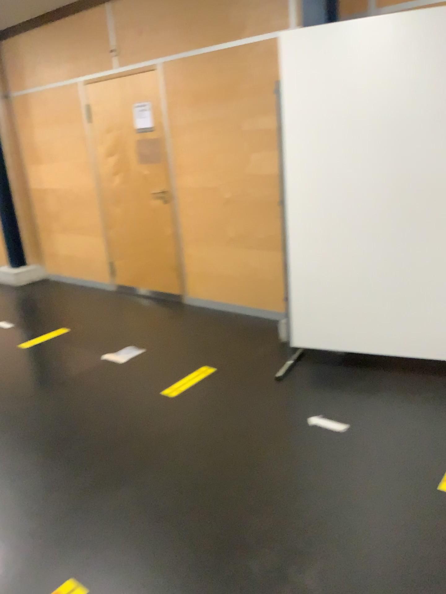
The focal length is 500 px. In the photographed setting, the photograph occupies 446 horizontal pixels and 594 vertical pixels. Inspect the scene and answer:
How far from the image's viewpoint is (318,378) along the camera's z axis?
118 inches

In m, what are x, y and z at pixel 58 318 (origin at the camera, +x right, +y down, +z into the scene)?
(-1.47, 0.25, 4.45)

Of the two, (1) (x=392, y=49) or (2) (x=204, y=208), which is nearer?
(1) (x=392, y=49)

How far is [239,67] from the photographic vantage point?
3.54 metres

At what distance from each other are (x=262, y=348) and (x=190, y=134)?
1.84 metres

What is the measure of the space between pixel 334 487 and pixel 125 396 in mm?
1391

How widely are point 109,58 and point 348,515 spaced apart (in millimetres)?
4085

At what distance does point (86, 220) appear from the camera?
4.92m

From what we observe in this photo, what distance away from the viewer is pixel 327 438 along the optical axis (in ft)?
7.92

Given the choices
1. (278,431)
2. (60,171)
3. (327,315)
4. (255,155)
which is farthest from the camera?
(60,171)

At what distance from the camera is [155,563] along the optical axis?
1775mm

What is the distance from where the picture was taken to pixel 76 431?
2.66m

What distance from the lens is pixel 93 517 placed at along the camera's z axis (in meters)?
2.02

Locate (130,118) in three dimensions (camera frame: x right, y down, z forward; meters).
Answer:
(-0.79, -1.47, 4.24)

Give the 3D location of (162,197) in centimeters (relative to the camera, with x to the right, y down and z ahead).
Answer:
(-52, -82, 435)

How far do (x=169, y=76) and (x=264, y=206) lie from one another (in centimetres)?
135

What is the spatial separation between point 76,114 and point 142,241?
135 centimetres

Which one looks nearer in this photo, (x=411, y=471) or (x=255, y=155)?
(x=411, y=471)

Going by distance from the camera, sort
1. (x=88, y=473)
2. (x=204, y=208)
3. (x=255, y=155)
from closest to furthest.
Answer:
(x=88, y=473)
(x=255, y=155)
(x=204, y=208)

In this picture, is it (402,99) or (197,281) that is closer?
(402,99)

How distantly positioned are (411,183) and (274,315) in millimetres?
1669

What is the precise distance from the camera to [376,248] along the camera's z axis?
2.78 meters

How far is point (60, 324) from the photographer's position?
4.27 meters
